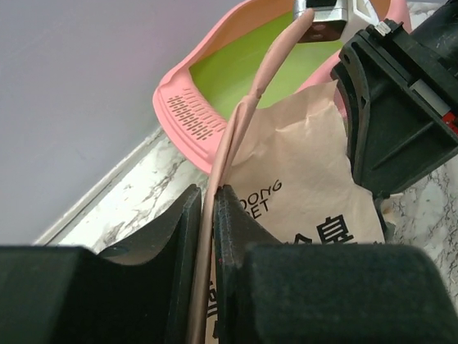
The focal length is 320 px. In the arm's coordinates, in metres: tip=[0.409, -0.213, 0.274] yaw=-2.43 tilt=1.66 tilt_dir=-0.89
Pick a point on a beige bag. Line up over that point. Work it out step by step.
Beige bag: pixel (283, 161)
Where the gripper would land: (291, 342)
Offset right in the picture ≈ 0.036 m (measured parallel to the ground, though from here the point appears left of the landing spot)
Offset up in the picture ≈ 0.026 m
Picture right, in the arm's axes = (cos(yaw), sin(yaw)) = (cos(-2.43), sin(-2.43)) = (-0.757, -0.653)
Picture up, in the arm's axes = (-sin(yaw), cos(yaw)) = (0.653, -0.757)
Move = offset right × picture right + offset up × picture up = 0.036 × (-0.757, -0.653) + 0.026 × (0.653, -0.757) = (-0.010, -0.043) m
Goal = tip + move = (0.409, -0.213) + (-0.010, -0.043) = (0.399, -0.256) m
Distance to move = √((-0.010)² + (-0.043)²) = 0.044 m
Lined up before moving (within 0.02 m)? 0.044 ≥ 0.02, so no
